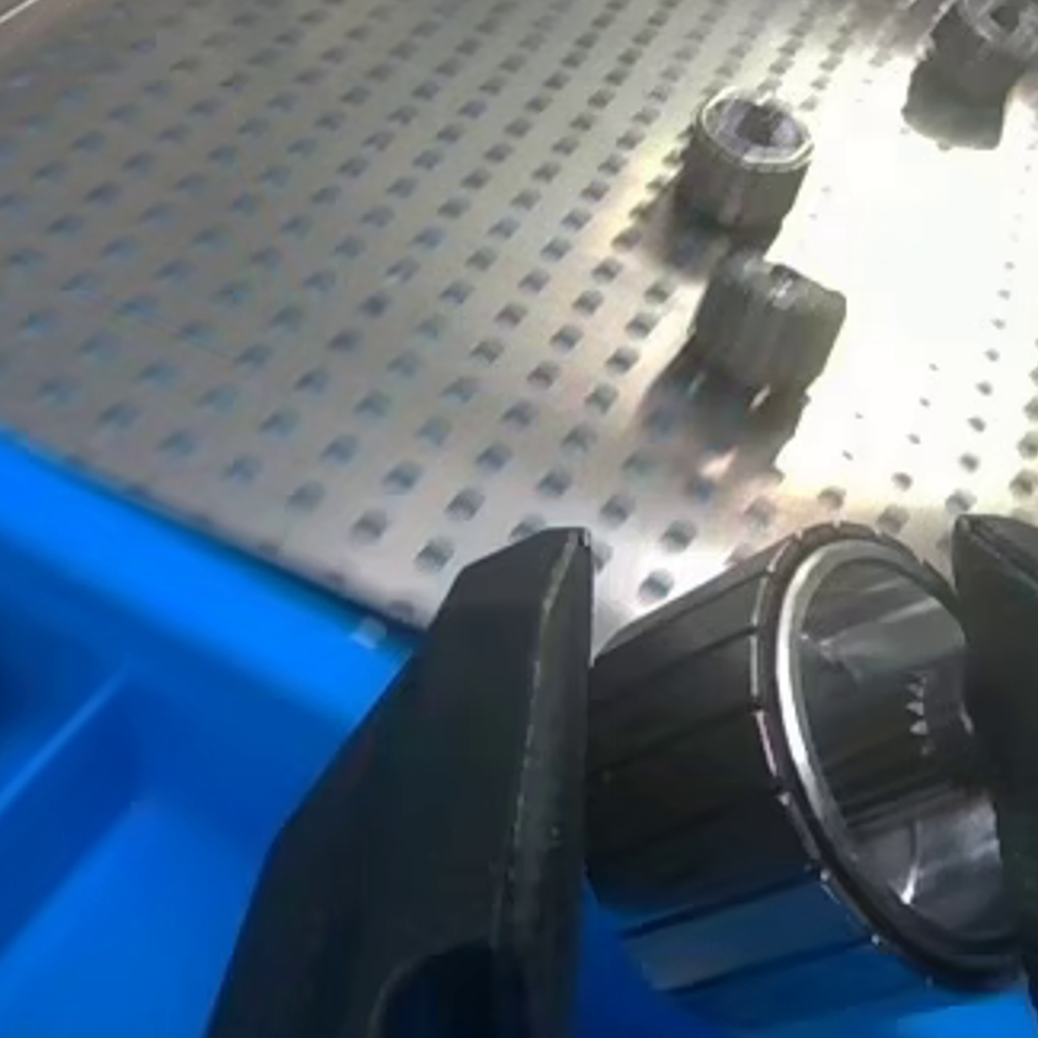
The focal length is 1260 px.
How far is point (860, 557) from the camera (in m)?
0.096
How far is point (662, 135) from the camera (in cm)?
37.8
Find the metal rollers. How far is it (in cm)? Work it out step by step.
Location: (812, 748)
Edge pixels: (742, 562), (822, 1018)
Apparent span = sqrt((822 - 742)**2 + (1018 - 562)**2) = 463 px
Physical span ~ 3.2 cm
Distance = focal length * physical span / apparent span = 1260 * 3.2 / 463 = 8.7 cm
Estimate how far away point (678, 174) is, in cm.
36.2
